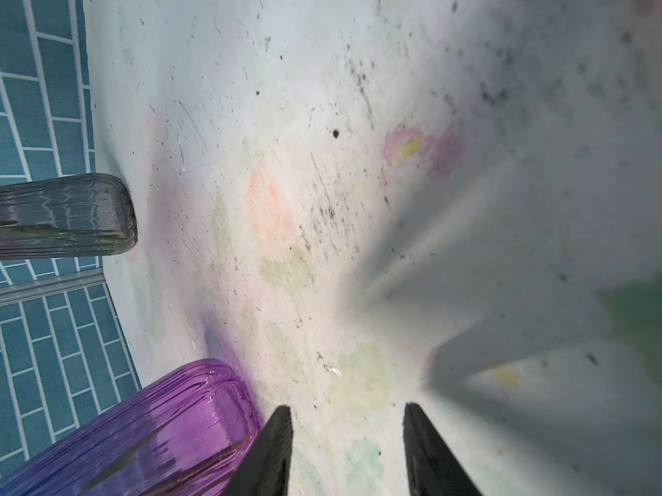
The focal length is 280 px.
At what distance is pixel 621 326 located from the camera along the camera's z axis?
6.2 cm

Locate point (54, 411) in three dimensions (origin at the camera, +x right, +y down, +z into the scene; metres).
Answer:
(-0.633, 0.350, 0.650)

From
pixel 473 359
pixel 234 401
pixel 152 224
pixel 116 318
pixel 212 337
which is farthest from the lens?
pixel 116 318

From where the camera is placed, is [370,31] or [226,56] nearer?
[370,31]

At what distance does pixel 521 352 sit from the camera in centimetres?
7.8

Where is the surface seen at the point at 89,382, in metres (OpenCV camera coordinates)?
(-0.599, 0.312, 0.705)

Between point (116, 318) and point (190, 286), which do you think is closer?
point (190, 286)

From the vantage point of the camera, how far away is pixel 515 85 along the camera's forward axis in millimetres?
69

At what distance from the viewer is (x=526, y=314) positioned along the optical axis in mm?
75

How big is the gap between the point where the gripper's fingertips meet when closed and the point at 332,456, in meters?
0.084

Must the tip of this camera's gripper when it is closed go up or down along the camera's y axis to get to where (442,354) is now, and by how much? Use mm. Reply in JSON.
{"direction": "up", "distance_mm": 19}

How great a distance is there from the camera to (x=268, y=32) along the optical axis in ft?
0.426

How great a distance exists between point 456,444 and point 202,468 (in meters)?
0.178

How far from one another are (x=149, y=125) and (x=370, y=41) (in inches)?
10.11

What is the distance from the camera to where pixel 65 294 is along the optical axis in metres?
0.758

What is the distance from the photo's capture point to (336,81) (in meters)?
0.107

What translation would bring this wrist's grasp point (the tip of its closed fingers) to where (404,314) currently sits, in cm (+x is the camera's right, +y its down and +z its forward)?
(2.4, -3.0, 1.0)

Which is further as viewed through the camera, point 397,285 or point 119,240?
point 119,240

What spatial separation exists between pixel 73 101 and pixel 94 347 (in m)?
0.569

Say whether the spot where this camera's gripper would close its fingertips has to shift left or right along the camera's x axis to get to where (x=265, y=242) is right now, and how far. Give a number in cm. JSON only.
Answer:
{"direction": "left", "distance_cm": 4.1}

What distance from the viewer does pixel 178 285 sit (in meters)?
0.307

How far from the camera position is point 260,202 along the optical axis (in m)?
0.159

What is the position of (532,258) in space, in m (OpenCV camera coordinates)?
(0.053, 0.003, 0.072)

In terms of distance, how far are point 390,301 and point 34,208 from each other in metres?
0.451

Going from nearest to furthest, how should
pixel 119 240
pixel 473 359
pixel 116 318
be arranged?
1. pixel 473 359
2. pixel 119 240
3. pixel 116 318

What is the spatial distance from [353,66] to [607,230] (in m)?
0.088

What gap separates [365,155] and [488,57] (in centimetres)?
4.5
